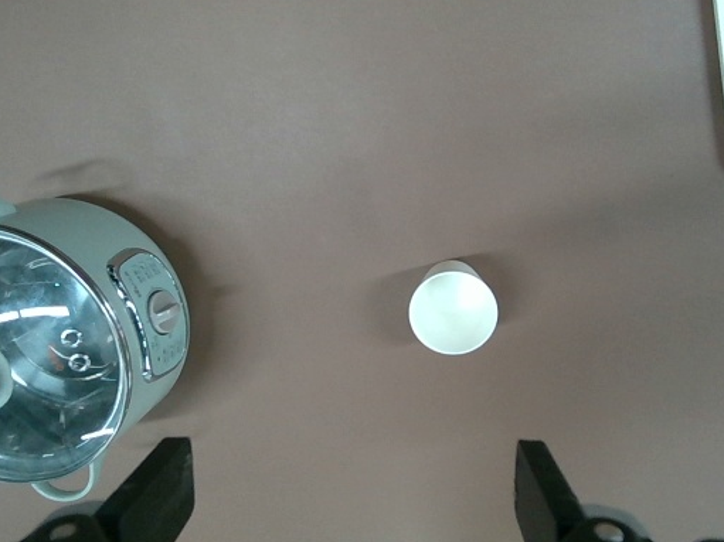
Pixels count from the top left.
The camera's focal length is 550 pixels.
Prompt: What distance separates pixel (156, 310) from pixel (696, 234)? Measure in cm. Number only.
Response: 51.3

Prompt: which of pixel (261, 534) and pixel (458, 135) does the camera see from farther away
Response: pixel (261, 534)

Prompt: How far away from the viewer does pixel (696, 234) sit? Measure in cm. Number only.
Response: 51.2

